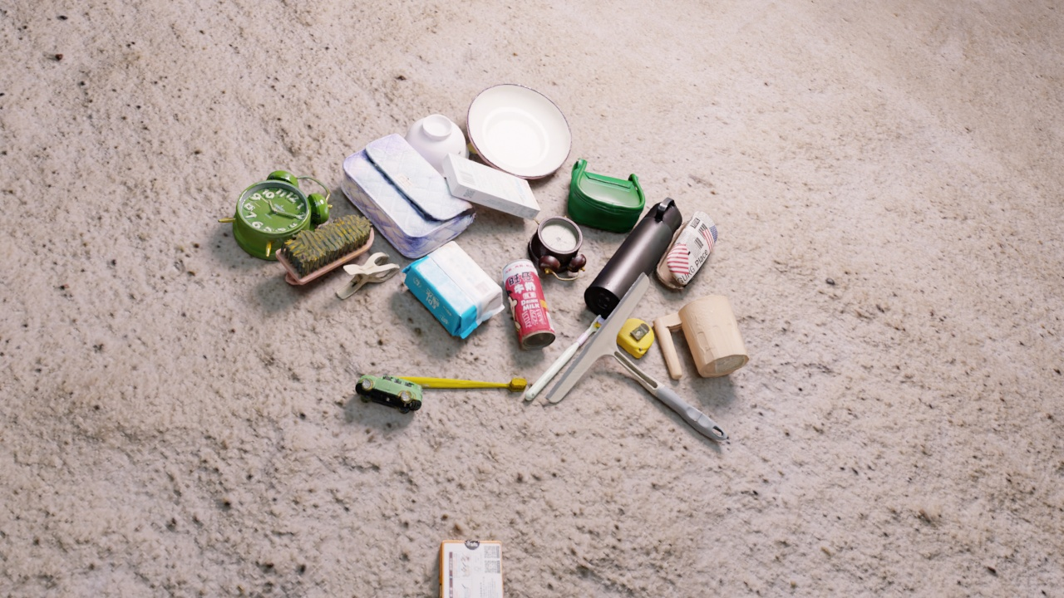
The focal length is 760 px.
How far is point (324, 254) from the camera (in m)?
1.073
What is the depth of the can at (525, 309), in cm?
114.5
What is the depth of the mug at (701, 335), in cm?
117.9
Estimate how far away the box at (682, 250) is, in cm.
127.8
